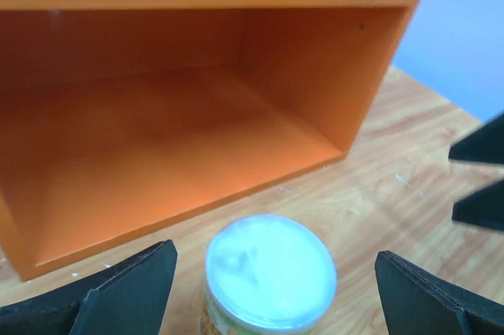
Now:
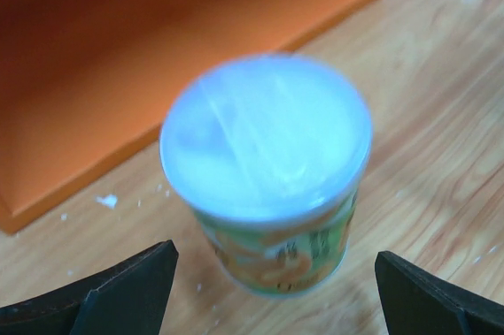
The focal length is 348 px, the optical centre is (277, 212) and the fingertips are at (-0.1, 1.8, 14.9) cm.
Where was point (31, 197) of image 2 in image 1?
[54, 255]
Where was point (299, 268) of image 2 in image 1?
out of view
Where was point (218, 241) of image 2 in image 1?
[226, 333]
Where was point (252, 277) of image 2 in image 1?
out of view
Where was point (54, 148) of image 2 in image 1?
[78, 216]
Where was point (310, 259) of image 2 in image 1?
out of view
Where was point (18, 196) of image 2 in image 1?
[41, 250]
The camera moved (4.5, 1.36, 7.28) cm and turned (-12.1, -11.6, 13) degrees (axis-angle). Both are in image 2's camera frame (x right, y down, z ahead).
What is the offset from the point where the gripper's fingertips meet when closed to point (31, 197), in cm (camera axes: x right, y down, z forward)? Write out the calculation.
Same point in image 1: (54, 255)
Lens distortion: small
Corrected for the turn = (54, 255) rotated by (12.1, 11.6, -13) degrees = (151, 217)
Disparity in x = 151 - 31 = 120 px
Pixels from centre = 151 - 277 = -126 px
Depth = (focal length × move right - pixels from centre × move ahead) / disparity = (348 × 4.5 - (-126) × 7.28) / 120 = (1566 - (-917.28)) / 120 = 2483.28 / 120 = 20.7 cm
Right of the camera ≈ -14.9 cm
Down from the camera ≈ -0.9 cm
From the fingertips = (right, down, depth) - fingertips = (-14.9, -0.9, 20.7) - (-0.1, 1.8, 14.9) = (-14.8, -2.7, 5.8) cm
Would the fingertips close on that exact spot? no
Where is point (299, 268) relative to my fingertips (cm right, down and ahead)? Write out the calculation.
Same point in image 1: out of view, so can't triangulate
Depth by eye ≈ 14.5 cm
Right of the camera = (x - centre x) × depth / focal length = (299 - 277) × 14.5 / 348 = 0.9 cm
Down from the camera = (y - centre y) × depth / focal length = (268 - 212) × 14.5 / 348 = 2.3 cm
From the fingertips = (right, down, depth) - fingertips = (0.9, 2.3, 14.5) - (-0.1, 1.8, 14.9) = (1.0, 0.5, -0.4) cm
Would the fingertips close on that exact spot? yes
